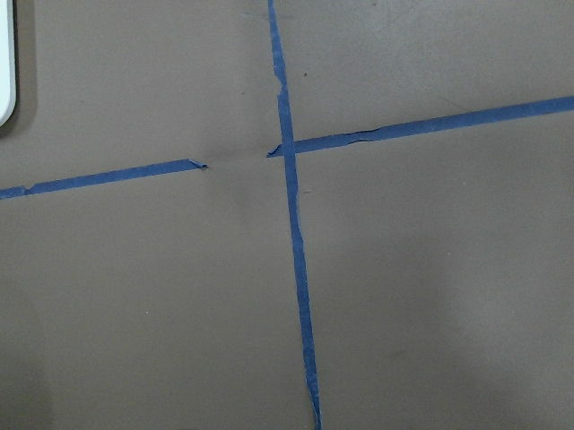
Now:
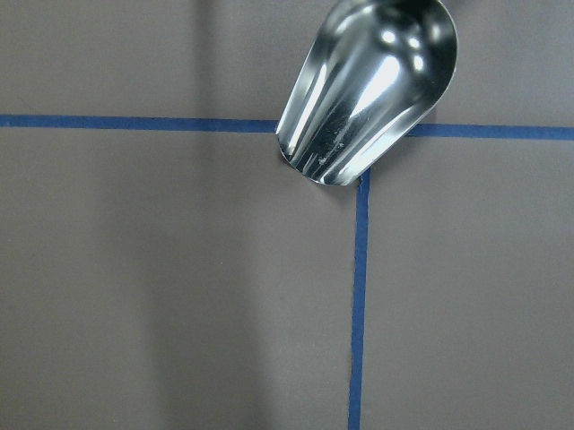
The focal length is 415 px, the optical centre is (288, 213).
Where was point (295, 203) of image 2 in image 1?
out of view
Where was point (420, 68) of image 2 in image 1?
out of view
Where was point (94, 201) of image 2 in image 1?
[545, 196]
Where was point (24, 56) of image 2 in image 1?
[440, 55]
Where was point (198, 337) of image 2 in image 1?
out of view
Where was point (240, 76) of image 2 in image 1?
out of view
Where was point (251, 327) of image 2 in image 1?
out of view
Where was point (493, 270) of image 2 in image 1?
out of view
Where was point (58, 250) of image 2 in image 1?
[506, 258]
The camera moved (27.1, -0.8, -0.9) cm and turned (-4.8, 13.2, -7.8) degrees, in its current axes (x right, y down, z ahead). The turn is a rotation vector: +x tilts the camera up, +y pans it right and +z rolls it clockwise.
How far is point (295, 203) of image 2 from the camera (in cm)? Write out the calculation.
In image 1: out of view, so can't triangulate
Depth ~ 33.3 cm
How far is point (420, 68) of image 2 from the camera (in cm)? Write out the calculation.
In image 1: out of view, so can't triangulate
Depth ~ 29.7 cm
